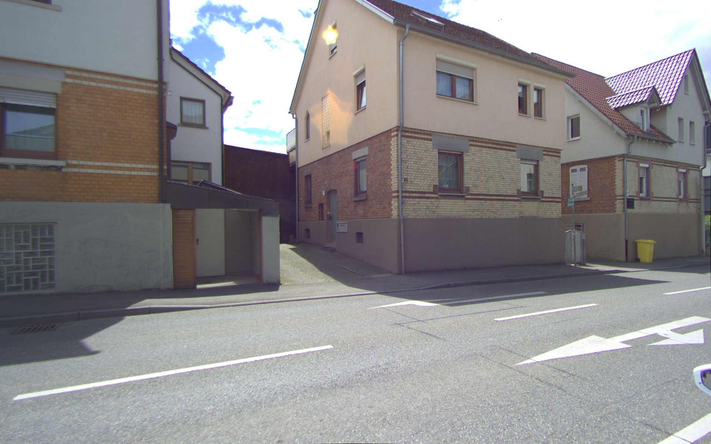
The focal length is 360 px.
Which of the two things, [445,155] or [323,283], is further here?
[445,155]

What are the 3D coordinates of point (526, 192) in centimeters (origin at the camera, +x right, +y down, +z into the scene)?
(669, -122, 1454)

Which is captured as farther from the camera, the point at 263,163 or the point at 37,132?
the point at 263,163

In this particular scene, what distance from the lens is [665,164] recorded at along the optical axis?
20.4 m

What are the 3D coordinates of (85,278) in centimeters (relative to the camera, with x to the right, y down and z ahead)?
(-566, 108, 756)

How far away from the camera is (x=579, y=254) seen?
16.3 meters

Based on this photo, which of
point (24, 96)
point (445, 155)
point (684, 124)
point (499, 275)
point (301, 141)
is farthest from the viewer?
point (684, 124)

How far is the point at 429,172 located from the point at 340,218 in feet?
13.8

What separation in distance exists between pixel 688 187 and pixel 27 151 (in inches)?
1189

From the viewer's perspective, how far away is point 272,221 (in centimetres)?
951

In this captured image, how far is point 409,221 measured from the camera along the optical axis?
38.1ft

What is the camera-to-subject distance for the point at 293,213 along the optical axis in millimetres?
20915

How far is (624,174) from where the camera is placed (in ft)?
59.8

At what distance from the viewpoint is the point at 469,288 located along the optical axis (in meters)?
9.01

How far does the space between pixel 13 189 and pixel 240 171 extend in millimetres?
12615

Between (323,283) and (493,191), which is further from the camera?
(493,191)

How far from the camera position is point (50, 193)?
7.32m

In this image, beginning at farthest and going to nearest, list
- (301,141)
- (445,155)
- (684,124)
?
(684,124) → (301,141) → (445,155)

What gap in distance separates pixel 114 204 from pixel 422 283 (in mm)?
7323

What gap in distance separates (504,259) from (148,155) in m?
12.0

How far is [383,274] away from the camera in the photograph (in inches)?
423

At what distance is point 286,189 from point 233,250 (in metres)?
10.1

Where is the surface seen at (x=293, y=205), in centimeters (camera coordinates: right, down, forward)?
(-372, -107, 2091)
